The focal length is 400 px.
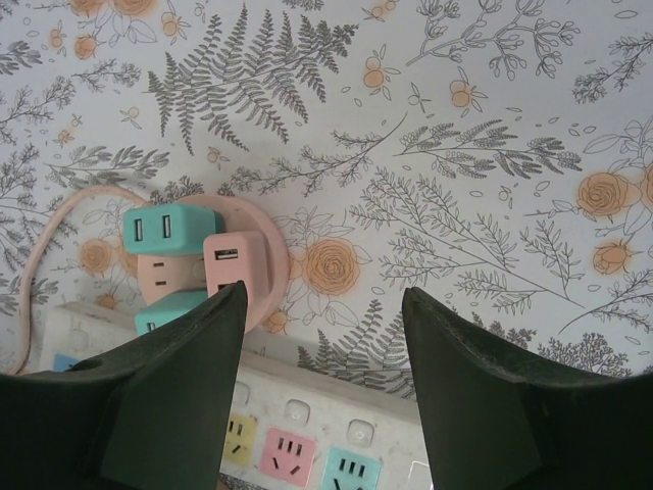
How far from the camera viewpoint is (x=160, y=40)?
0.965 ft

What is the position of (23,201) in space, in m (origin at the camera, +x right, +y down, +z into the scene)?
(-0.250, -0.034, 0.326)

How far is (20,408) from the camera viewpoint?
4.6 cm

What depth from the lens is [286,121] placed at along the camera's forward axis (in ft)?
0.916

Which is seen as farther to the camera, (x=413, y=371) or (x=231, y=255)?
(x=231, y=255)

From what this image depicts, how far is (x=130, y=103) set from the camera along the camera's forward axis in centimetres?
30.2

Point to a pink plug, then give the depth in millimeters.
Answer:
[233,263], 211 millimeters

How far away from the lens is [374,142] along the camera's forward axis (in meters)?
0.268

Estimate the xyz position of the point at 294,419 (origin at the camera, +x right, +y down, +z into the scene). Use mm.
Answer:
(-22, 113, 257)

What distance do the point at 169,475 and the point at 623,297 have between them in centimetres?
26.9

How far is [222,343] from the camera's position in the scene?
0.382ft

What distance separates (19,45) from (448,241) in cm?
36.5

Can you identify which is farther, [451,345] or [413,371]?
[413,371]

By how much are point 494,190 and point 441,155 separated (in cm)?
4.0

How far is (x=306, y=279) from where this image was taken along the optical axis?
282 mm

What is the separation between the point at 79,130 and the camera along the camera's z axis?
312 mm

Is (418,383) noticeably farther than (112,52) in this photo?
No

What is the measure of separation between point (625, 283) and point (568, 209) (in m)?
0.056
